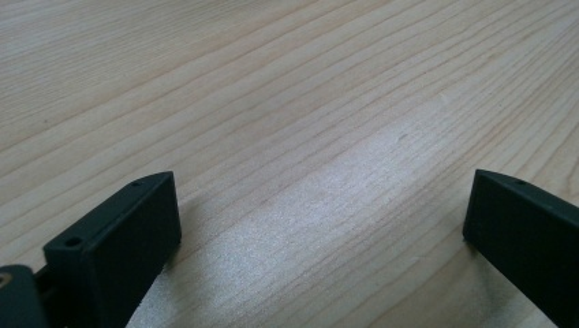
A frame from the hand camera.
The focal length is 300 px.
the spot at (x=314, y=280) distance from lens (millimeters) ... 113
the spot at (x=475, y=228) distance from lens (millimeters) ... 94
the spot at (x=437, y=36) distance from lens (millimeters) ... 164
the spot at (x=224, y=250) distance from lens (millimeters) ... 118
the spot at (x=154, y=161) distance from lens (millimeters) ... 129
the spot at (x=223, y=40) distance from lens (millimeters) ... 160
